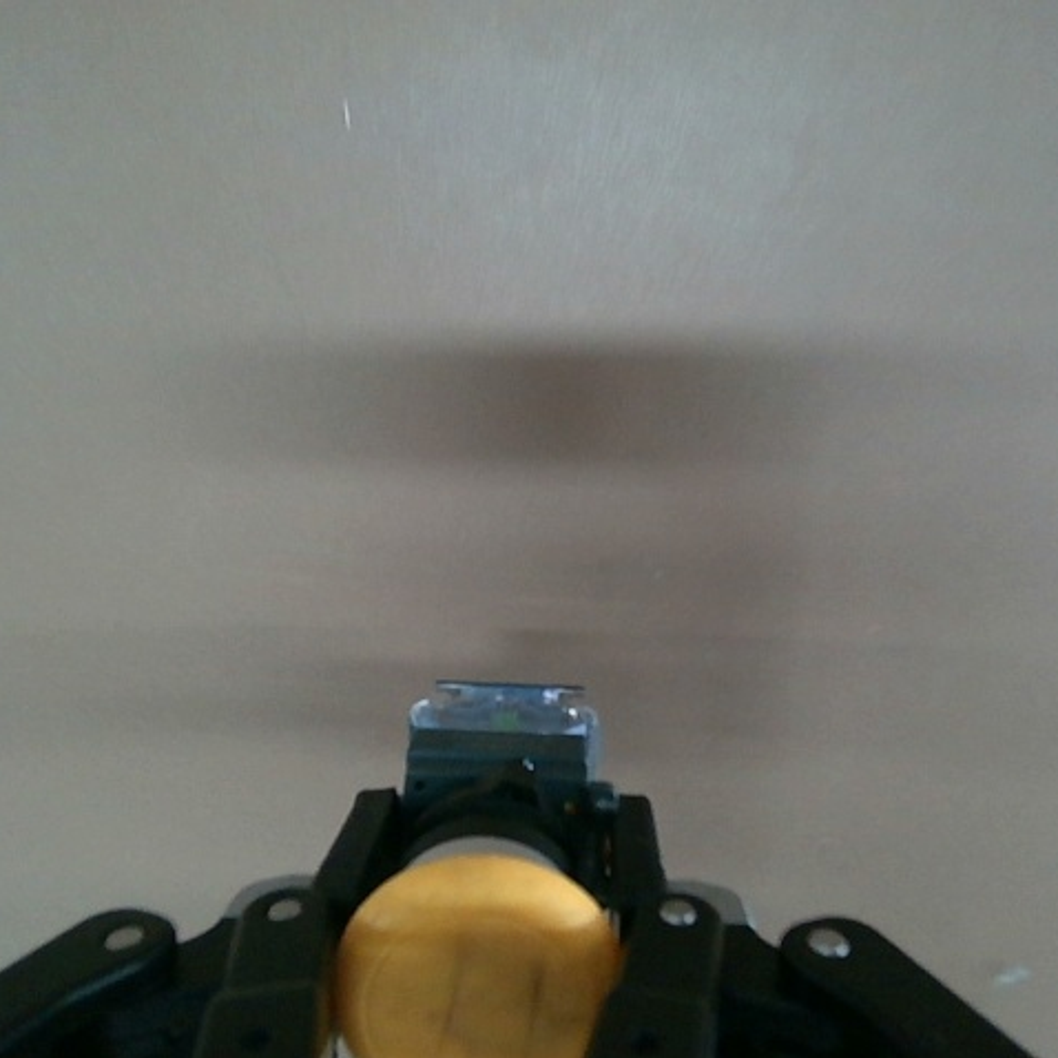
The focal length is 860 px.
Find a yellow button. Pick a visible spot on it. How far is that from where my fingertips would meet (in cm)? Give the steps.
Where the fingertips would meet: pixel (509, 846), depth ~ 16.4 cm
Yellow button: pixel (474, 957), depth ~ 10.8 cm
Ahead = object depth - fingertip depth = 10.8 - 16.4 = -5.6 cm
Right of the fingertips ~ -0.1 cm
Down from the fingertips ~ -0.6 cm
Distance = sqrt(ahead**2 + right**2 + down**2) = sqrt((-5.6)**2 + (-0.1)**2 + (-0.6)**2) = 5.6 cm
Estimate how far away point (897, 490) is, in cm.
21.7
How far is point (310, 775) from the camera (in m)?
0.250
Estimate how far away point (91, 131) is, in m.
0.202
